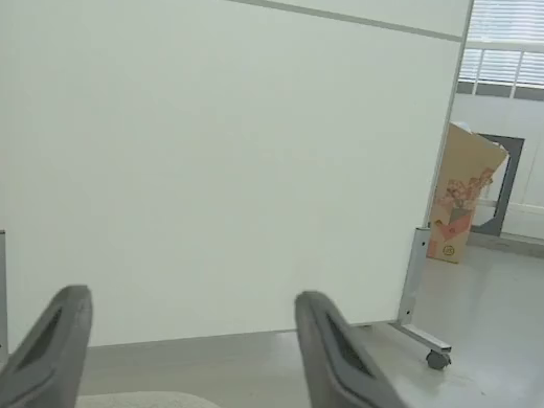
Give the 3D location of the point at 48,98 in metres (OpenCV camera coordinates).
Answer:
(-0.443, -0.213, 0.992)

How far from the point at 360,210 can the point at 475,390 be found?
21.64 inches

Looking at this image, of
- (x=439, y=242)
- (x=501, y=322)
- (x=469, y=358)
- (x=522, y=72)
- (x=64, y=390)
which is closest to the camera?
(x=64, y=390)

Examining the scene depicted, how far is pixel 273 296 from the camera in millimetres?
1366

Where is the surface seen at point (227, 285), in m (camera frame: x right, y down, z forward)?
(-0.111, 0.205, 1.287)

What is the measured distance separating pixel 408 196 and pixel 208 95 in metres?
0.657

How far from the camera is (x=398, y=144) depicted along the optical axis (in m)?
1.459

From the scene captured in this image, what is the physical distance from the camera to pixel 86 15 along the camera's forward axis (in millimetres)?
1003

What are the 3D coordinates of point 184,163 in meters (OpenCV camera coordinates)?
(-0.198, -0.090, 1.166)

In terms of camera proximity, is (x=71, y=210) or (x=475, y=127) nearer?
(x=71, y=210)

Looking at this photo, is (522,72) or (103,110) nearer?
(103,110)

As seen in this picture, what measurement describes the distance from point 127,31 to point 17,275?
1.835ft

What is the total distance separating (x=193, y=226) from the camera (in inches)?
47.55

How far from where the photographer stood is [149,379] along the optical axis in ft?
3.924

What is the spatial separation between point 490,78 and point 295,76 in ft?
7.679

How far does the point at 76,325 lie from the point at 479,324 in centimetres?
195.7

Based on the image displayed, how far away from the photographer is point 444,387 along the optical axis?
1.401 meters

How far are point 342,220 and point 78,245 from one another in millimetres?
694

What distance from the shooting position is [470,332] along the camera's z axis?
5.887 feet

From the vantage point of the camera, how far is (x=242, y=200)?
1259 mm

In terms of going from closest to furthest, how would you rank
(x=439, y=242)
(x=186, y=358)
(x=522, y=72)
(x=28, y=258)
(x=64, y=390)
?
1. (x=64, y=390)
2. (x=28, y=258)
3. (x=186, y=358)
4. (x=439, y=242)
5. (x=522, y=72)

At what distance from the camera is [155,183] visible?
1140 mm

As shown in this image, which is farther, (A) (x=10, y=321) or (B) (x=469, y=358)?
(B) (x=469, y=358)
